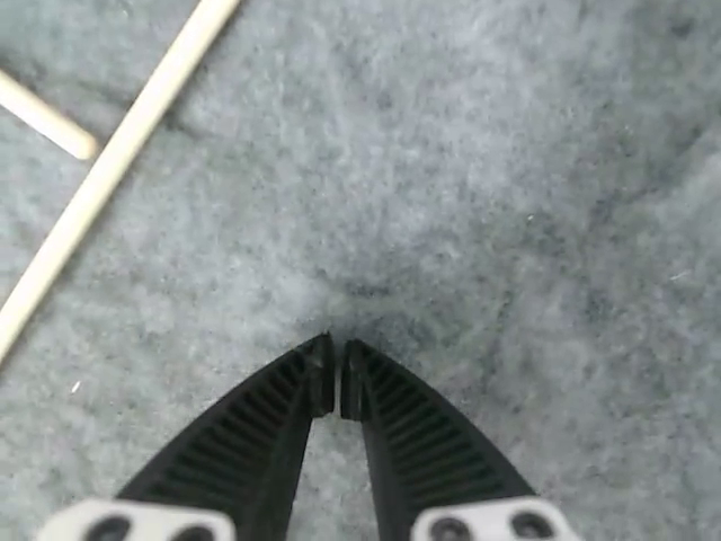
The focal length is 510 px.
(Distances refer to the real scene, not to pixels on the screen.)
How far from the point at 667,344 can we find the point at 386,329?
67mm

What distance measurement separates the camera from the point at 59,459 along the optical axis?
0.125m

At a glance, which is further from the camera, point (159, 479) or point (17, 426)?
point (17, 426)

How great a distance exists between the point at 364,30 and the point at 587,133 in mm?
54

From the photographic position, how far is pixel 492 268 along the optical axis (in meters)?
0.118

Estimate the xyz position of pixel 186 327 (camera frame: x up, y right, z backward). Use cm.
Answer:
(-1.3, -4.4, -12.0)

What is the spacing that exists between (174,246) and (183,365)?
0.094ft

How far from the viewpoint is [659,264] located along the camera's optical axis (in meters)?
0.119

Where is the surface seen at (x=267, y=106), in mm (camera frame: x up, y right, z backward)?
(36, -23, -112)

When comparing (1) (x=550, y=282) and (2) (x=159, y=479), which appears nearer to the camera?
(2) (x=159, y=479)

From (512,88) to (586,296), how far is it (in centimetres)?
5.1

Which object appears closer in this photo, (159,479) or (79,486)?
(159,479)

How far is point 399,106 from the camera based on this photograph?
0.113m

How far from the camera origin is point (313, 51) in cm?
11.0

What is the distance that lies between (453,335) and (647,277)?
4.7 cm

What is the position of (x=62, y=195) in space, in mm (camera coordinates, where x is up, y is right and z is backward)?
(17, -68, -113)

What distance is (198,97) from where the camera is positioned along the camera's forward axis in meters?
0.111

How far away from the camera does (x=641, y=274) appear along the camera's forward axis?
4.69 inches

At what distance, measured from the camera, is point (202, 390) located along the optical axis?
0.122 m

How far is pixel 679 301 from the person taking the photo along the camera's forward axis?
12.0cm

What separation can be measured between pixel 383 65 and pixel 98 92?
0.203ft
